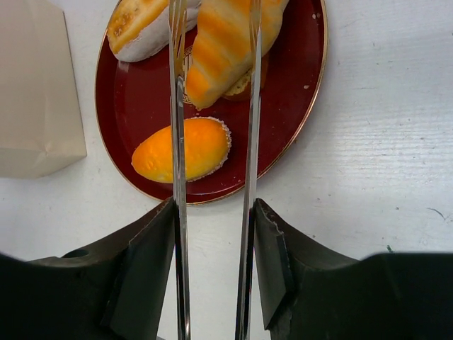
If the bun @ [207, 134] stays put, which way does the red plate @ [132, 91] go to reach it, right or left?
a) left
b) right
b) right
Does the bun @ [207, 134] lie farther from the camera than the red plate @ [132, 91], or closer to it?
a) farther
b) closer
b) closer
